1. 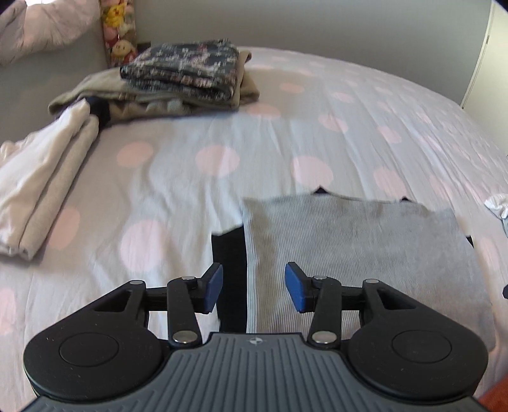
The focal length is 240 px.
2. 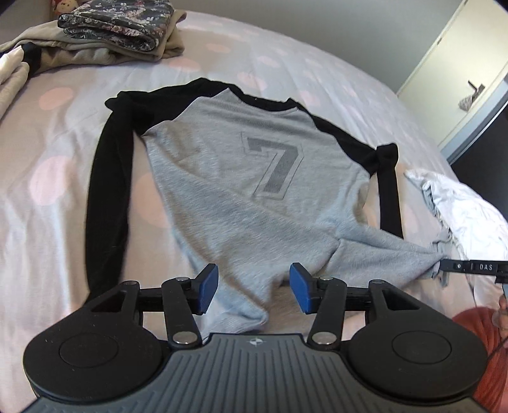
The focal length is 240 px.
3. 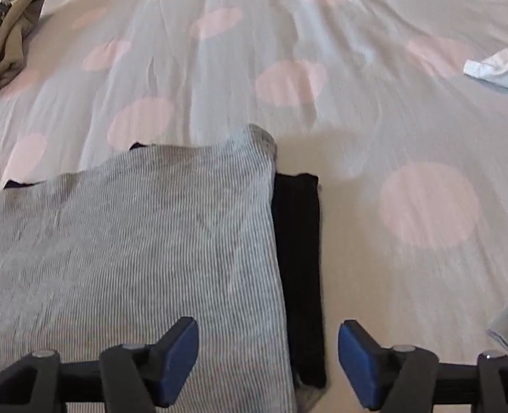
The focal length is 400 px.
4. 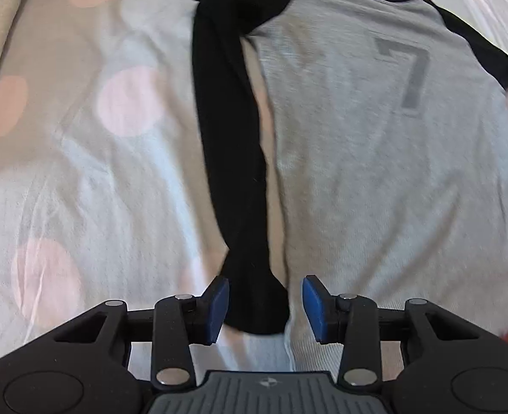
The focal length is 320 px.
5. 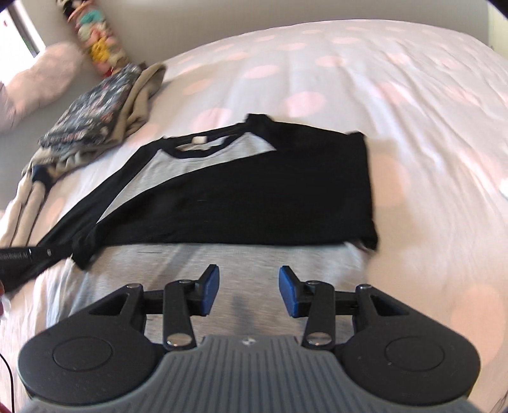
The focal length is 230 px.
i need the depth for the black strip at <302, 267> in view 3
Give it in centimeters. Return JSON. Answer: {"estimate_cm": 24.8}
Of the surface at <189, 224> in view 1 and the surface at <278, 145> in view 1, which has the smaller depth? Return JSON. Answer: {"estimate": "surface at <189, 224> in view 1"}
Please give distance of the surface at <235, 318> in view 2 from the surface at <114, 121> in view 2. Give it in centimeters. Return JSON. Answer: {"estimate_cm": 27.5}
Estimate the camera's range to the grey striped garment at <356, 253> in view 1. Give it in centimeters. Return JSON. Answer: {"estimate_cm": 27.6}
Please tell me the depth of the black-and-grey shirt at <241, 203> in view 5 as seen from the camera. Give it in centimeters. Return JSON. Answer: {"estimate_cm": 24.0}
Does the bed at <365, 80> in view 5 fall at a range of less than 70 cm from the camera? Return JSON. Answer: {"estimate": true}
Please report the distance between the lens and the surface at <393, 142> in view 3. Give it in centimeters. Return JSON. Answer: {"estimate_cm": 30.0}
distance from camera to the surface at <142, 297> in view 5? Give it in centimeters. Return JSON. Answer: {"estimate_cm": 8.3}
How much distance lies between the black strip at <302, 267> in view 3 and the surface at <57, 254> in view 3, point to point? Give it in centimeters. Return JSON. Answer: {"estimate_cm": 19.7}
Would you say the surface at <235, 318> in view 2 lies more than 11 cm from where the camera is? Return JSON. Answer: {"estimate": true}
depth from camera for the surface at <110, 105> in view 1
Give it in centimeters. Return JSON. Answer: {"estimate_cm": 39.3}
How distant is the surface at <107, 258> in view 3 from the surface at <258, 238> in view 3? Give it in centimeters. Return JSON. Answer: {"estimate_cm": 11.3}
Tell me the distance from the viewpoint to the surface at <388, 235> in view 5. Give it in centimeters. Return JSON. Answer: {"estimate_cm": 18.4}
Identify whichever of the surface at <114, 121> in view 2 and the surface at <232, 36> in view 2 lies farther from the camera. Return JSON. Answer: {"estimate": "surface at <232, 36> in view 2"}
